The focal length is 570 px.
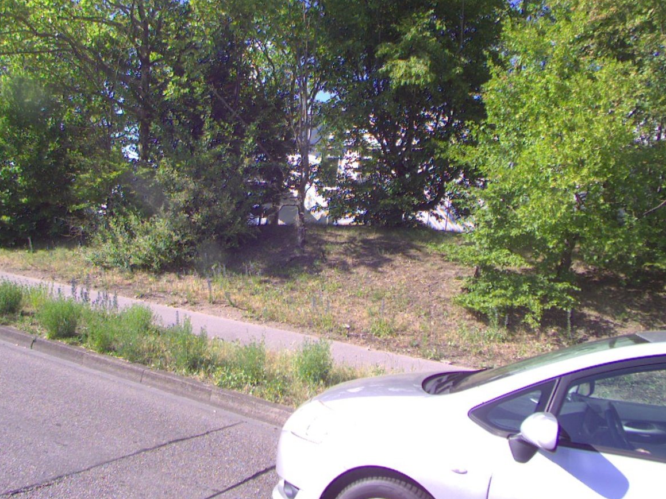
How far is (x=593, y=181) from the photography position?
868cm

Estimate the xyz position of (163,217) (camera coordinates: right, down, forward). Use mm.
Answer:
(-4059, -740, 13221)

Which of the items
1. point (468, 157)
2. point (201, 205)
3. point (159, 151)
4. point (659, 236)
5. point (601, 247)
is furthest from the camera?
point (159, 151)

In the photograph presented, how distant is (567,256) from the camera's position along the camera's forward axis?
453 inches

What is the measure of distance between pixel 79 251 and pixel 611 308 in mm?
13023

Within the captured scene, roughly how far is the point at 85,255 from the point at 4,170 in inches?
146

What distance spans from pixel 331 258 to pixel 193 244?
3.59 m

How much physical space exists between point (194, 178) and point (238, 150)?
2.00 metres

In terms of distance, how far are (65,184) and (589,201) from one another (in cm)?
1454

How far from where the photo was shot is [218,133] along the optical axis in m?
15.1

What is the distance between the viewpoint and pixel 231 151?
16.9m

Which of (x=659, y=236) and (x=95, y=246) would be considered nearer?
(x=659, y=236)

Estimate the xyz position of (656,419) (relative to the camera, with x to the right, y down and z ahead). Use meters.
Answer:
(1.91, 0.98, 3.56)

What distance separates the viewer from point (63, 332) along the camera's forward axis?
7312 millimetres

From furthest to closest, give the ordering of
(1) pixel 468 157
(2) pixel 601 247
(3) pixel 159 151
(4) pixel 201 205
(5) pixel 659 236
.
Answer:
(3) pixel 159 151
(4) pixel 201 205
(1) pixel 468 157
(5) pixel 659 236
(2) pixel 601 247

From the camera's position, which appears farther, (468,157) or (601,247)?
(468,157)

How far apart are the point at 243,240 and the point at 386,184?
4.45 meters

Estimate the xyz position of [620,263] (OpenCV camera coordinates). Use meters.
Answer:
(5.03, 0.25, 10.56)

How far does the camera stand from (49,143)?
666 inches

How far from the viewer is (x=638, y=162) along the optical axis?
10218mm

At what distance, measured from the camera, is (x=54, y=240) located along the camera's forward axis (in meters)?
17.0

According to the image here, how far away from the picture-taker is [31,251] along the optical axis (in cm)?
1544

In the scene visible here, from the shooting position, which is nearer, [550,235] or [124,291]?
[550,235]
